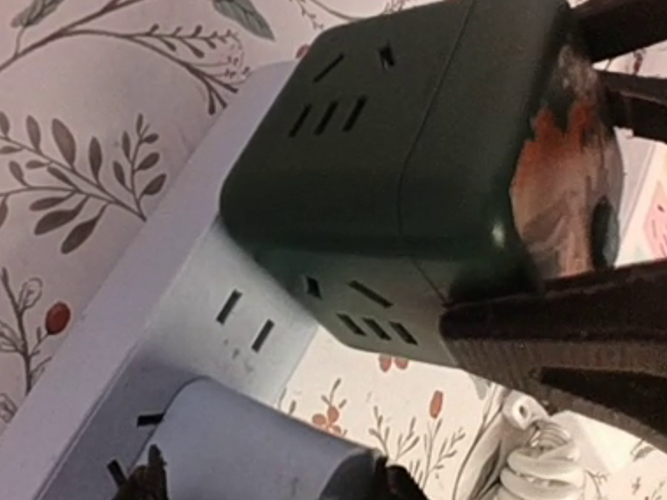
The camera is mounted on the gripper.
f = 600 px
If the box drawn around the pale blue-grey rounded plug at [257, 453] is expanded until it covers the pale blue plastic socket strip at [104, 376] too, which vertical edge of the box stays where it was, the right or left one?
A. right
B. left
Answer: A.
Reading the image from its right edge, does the pale blue-grey rounded plug at [257, 453] come later than the pale blue plastic socket strip at [104, 376]?
A. no
B. yes
Answer: A.
